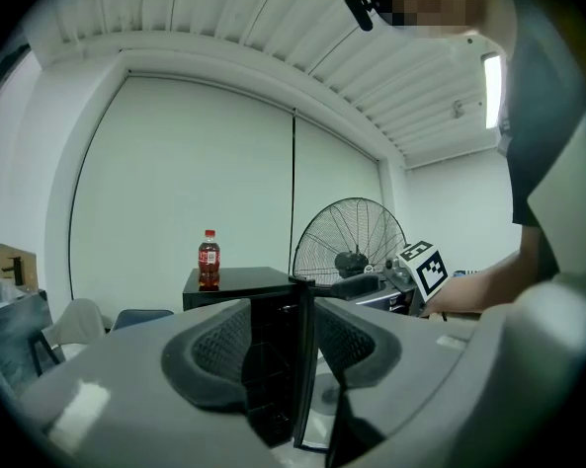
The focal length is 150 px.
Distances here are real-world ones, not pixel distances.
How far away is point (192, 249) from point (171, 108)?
3.658 ft

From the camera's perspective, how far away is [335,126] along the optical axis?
1575mm

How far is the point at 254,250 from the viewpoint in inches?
43.05

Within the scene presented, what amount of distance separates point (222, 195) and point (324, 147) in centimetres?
127.4

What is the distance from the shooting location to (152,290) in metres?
0.697

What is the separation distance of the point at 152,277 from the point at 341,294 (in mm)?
1076

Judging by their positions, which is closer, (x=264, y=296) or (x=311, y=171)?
(x=264, y=296)

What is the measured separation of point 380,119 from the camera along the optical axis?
1668 mm

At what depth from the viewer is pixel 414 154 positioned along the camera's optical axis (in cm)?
230.4

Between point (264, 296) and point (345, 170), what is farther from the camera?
point (345, 170)

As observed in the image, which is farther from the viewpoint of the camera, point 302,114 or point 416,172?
point 416,172

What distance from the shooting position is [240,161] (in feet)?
3.411

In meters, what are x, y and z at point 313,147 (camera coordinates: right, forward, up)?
(0.232, 1.461, 0.933)

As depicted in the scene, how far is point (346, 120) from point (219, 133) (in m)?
1.513

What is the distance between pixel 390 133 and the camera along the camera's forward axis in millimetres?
1905

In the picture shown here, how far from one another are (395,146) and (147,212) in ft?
11.515

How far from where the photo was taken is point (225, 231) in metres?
0.981

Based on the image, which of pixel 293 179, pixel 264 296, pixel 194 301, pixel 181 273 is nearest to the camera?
pixel 194 301

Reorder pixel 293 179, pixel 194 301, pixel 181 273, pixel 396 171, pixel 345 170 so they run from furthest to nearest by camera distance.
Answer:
pixel 396 171 → pixel 345 170 → pixel 293 179 → pixel 181 273 → pixel 194 301

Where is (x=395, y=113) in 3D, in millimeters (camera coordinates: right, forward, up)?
(1456, 1479, 1654)

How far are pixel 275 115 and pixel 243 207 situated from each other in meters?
1.015

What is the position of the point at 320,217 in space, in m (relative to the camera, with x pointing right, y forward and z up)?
(0.137, 0.726, 0.080)

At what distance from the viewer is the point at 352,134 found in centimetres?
170.0
